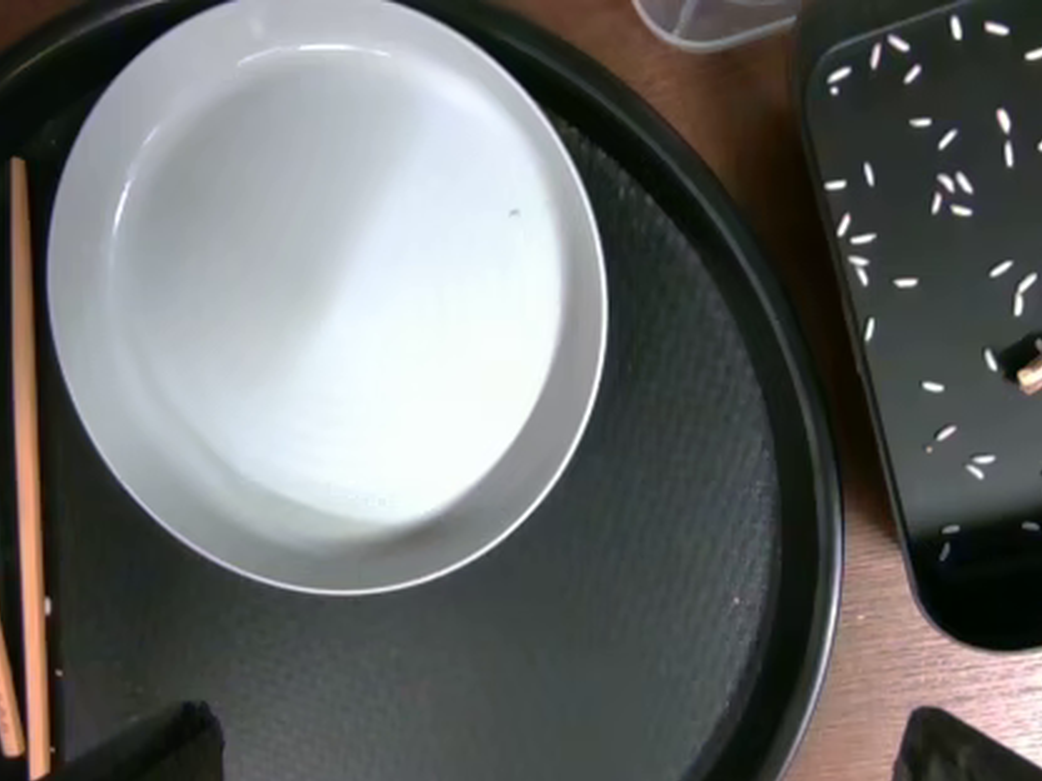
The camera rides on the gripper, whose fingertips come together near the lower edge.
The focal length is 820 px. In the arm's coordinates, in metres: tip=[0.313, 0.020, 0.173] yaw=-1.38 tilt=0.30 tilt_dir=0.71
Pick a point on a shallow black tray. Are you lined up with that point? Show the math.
Shallow black tray: pixel (1025, 589)
Spot straight below the gripper: (639, 467)
Error right in the picture ≈ 0.120 m
Error up in the picture ≈ -0.032 m
Picture right, in the arm's axes = (cos(yaw), sin(yaw)) = (cos(-1.38), sin(-1.38)) = (0.190, -0.982)
Picture up, in the arm's axes = (-sin(yaw), cos(yaw)) = (0.982, 0.190)
Move = error right × picture right + error up × picture up = 0.120 × (0.190, -0.982) + (-0.032) × (0.982, 0.190) = (-0.009, -0.124) m
New position = tip + move = (0.313, 0.020) + (-0.009, -0.124) = (0.304, -0.104) m
Length of the move = √((-0.009)² + (-0.124)²) = 0.124 m
Lined up (within 0.02 m)? 0.124 ≥ 0.02, so no
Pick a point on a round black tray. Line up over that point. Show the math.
Round black tray: pixel (569, 689)
Spot straight below the gripper: (639, 467)
Error right in the picture ≈ -0.023 m
Error up in the picture ≈ -0.080 m
Picture right, in the arm's axes = (cos(yaw), sin(yaw)) = (cos(-1.38), sin(-1.38)) = (0.190, -0.982)
Picture up, in the arm's axes = (-sin(yaw), cos(yaw)) = (0.982, 0.190)
Move = error right × picture right + error up × picture up = -0.023 × (0.190, -0.982) + (-0.080) × (0.982, 0.190) = (-0.083, 0.007) m
New position = tip + move = (0.313, 0.020) + (-0.083, 0.007) = (0.230, 0.027) m
Length of the move = √((-0.083)² + 0.007²) = 0.083 m
Lined up before the move (within 0.02 m)? 0.083 ≥ 0.02, so no
